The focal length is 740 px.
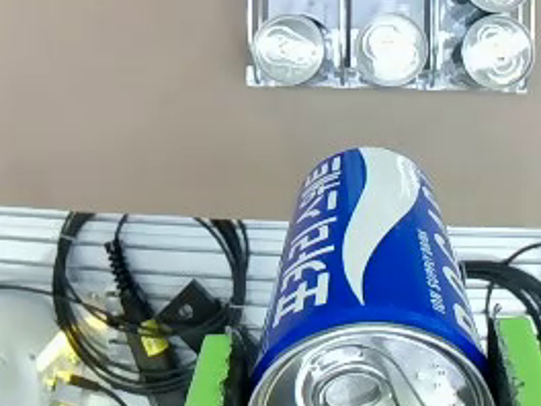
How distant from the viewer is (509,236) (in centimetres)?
79.4

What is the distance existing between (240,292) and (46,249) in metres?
0.247

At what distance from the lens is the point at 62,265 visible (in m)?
0.857

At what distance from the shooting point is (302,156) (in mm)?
666

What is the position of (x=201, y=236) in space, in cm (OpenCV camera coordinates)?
(-8.0, 3.9, 84.9)

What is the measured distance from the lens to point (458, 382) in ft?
0.439

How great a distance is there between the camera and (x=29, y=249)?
2.880ft

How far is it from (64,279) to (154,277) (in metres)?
0.109

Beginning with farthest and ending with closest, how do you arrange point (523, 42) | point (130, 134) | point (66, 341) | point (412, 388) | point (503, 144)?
point (66, 341) → point (130, 134) → point (503, 144) → point (523, 42) → point (412, 388)

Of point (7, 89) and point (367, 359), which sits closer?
point (367, 359)

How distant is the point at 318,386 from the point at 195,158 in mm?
555

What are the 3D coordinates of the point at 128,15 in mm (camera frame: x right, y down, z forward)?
(-135, -174, 668)

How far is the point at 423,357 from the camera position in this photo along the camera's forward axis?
0.135 metres

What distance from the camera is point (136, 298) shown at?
0.860m

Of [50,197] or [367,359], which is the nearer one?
[367,359]

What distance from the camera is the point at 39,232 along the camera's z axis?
0.871 meters

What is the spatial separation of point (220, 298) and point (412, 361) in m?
0.731
